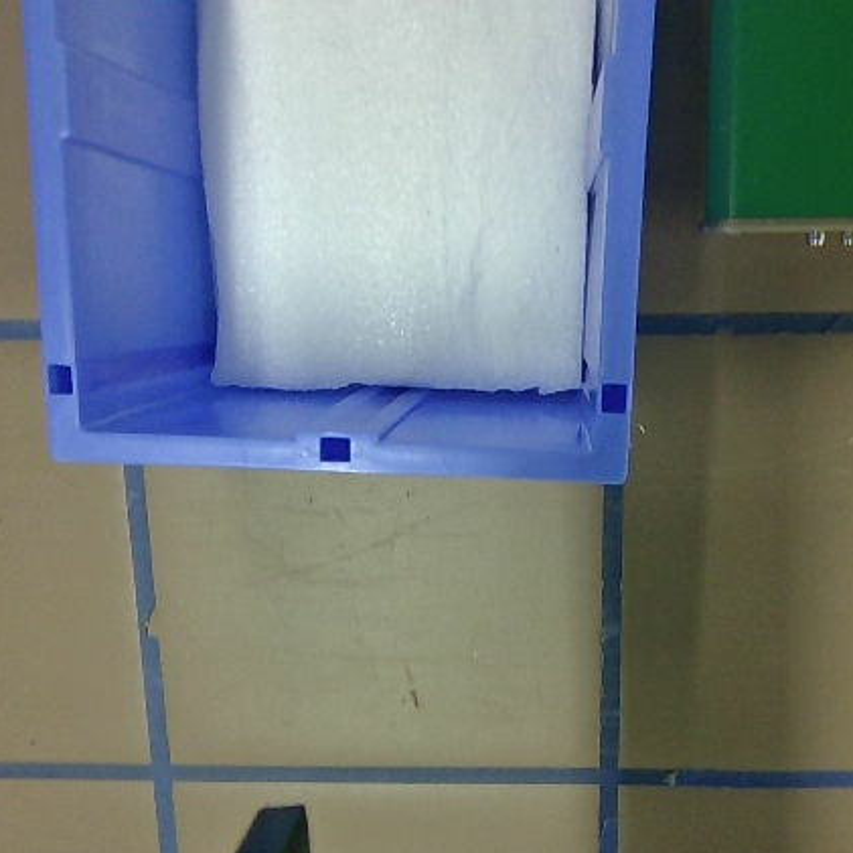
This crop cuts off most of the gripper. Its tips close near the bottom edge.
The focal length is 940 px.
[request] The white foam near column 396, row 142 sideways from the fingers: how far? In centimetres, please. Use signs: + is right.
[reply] -6.6
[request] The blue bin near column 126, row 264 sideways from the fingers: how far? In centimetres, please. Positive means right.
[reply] -16.0
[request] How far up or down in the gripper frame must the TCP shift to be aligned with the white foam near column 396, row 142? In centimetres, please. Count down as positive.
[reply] -17.7
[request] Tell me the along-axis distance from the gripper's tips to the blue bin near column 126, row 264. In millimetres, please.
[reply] 206
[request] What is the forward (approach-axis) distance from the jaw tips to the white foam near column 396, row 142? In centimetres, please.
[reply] 26.3
